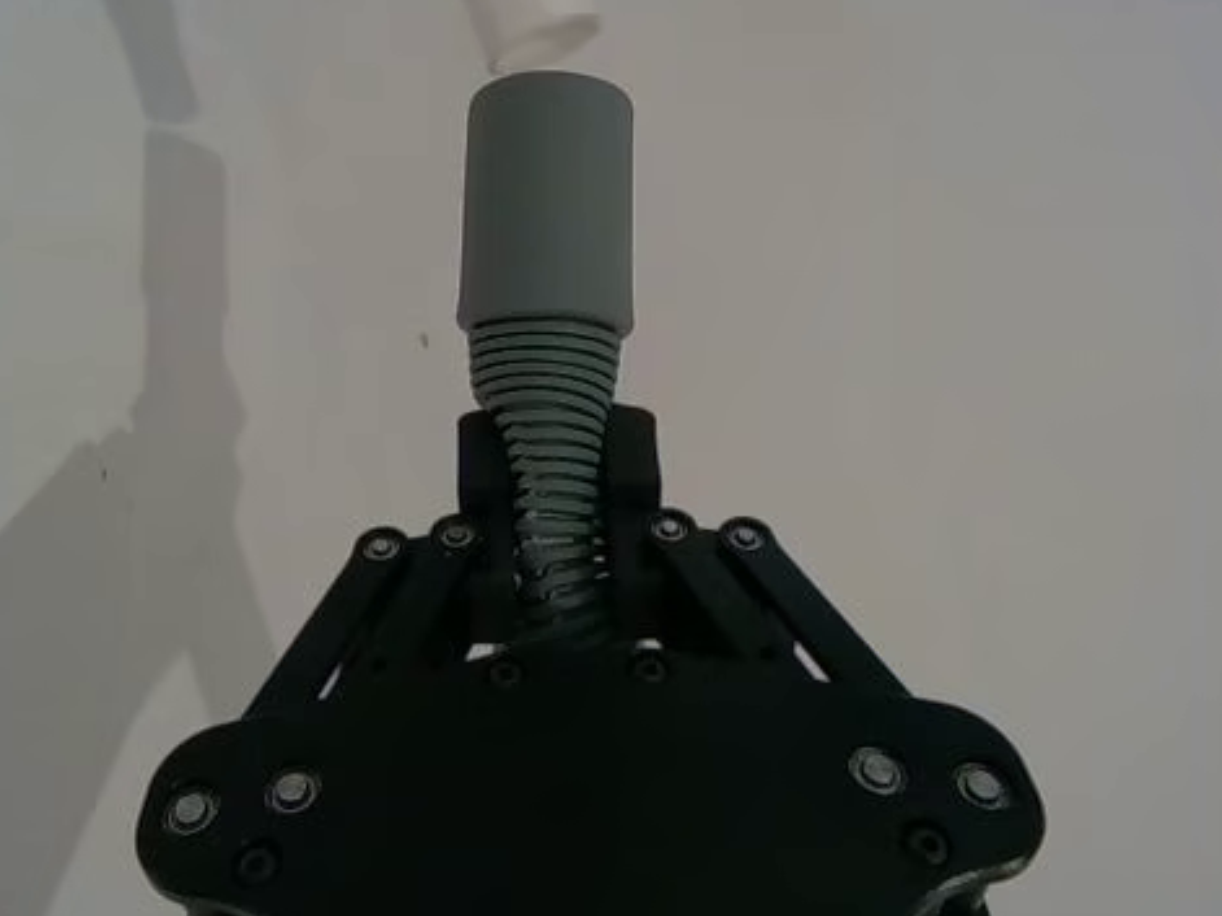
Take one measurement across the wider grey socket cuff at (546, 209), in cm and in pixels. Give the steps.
Actual span ~ 4.0 cm
Edges: (546, 73), (546, 315)
Span in pixels = 315 - 73 = 242 px
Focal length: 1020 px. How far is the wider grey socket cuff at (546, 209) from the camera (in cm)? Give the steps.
Distance = focal length * actual span / span in pixels = 1020 * 4.0 / 242 = 16.9 cm
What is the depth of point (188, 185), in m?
0.264
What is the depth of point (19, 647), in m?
0.200
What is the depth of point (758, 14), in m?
0.500
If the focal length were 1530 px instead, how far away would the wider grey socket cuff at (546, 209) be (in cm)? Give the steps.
Distance = focal length * actual span / span in pixels = 1530 * 4.0 / 242 = 25.3 cm
